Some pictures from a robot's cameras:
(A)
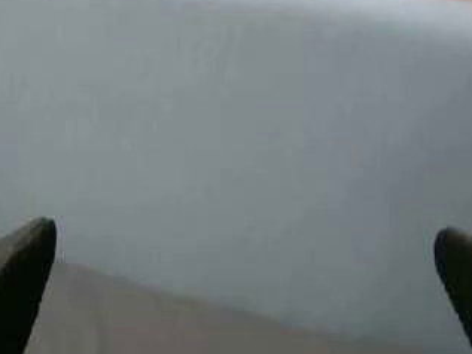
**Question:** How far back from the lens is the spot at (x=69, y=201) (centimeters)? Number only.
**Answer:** 74.3

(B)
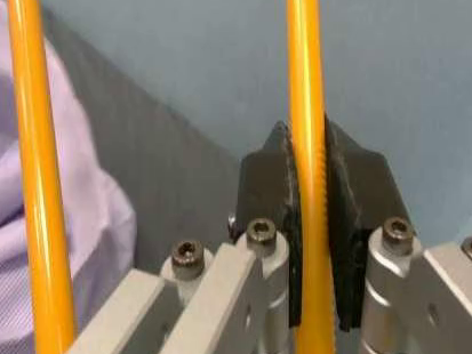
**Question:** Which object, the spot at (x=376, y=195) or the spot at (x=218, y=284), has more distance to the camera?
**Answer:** spot at (x=376, y=195)

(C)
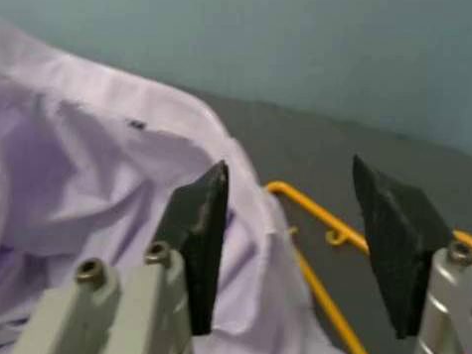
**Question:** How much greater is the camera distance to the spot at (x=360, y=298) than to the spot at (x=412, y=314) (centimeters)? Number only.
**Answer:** 27.4

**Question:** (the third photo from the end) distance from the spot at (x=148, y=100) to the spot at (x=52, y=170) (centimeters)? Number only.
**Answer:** 17.6

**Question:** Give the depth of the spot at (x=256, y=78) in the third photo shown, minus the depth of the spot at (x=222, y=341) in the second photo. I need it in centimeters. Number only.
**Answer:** 55.7

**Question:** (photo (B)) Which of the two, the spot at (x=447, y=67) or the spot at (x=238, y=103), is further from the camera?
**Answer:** spot at (x=238, y=103)

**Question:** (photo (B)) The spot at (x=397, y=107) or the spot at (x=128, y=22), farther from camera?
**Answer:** spot at (x=128, y=22)

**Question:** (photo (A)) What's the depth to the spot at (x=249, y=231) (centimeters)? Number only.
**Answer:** 72.3

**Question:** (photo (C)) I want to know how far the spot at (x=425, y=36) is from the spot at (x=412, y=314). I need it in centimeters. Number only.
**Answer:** 46.1

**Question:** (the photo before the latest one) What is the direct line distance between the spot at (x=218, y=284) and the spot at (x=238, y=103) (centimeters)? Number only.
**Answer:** 50.7

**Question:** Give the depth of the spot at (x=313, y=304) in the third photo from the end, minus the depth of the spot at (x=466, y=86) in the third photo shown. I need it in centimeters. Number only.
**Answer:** 27.6

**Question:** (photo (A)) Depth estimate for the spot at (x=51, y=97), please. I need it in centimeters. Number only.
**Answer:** 70.7

